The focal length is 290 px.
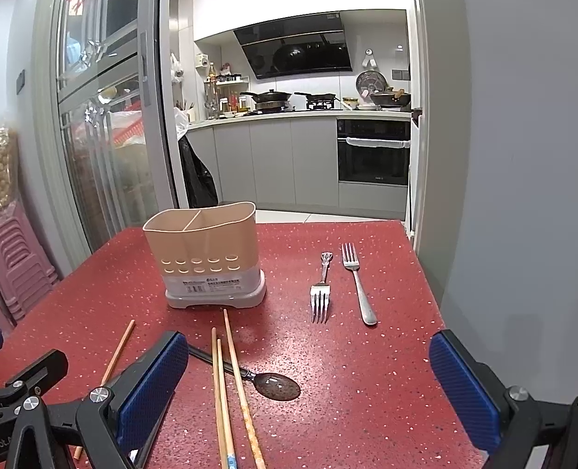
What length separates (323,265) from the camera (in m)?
0.470

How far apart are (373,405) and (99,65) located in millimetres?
1087

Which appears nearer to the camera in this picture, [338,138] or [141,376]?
[141,376]

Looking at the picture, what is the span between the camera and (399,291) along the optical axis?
1.278 feet

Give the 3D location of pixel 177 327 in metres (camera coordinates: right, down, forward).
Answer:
(-0.158, 0.127, 0.364)

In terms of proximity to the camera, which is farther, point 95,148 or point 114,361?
point 95,148

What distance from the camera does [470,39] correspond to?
29.4 cm

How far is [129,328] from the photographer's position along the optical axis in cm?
35.2

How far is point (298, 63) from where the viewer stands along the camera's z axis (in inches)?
84.20

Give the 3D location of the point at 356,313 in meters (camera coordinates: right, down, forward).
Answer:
(0.088, 0.104, 0.360)

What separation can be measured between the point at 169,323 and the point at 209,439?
0.644ft

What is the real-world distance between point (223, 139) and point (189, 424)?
2251 millimetres

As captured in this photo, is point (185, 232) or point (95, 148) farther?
point (95, 148)

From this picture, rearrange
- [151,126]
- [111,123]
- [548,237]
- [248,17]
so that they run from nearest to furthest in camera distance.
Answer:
1. [548,237]
2. [151,126]
3. [111,123]
4. [248,17]

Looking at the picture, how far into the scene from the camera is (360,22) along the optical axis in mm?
1770

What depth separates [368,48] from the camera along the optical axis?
1.920 metres

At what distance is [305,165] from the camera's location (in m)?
2.048

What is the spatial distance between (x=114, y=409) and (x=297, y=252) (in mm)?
475

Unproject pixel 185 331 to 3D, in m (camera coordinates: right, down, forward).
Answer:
(-0.142, 0.129, 0.354)

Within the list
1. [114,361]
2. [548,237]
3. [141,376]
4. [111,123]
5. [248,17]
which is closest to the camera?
[141,376]

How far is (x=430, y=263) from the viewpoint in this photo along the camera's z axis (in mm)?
475

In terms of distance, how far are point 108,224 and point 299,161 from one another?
1437mm

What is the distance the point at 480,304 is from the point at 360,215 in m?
1.697
